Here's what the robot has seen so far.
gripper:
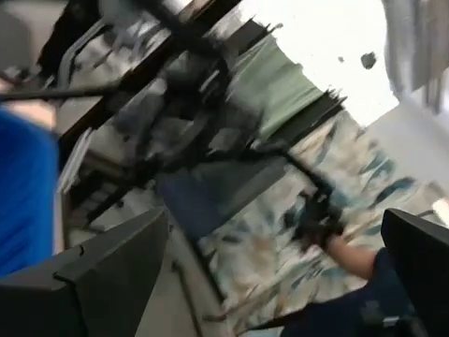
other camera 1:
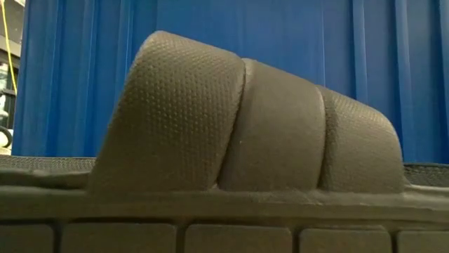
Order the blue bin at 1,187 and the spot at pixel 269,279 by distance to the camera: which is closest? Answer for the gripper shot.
blue bin at 1,187
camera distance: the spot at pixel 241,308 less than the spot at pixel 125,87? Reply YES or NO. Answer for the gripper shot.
NO
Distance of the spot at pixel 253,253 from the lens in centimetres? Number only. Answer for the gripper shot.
204
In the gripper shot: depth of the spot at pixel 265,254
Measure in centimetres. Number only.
199
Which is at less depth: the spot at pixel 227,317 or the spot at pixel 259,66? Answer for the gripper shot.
spot at pixel 227,317
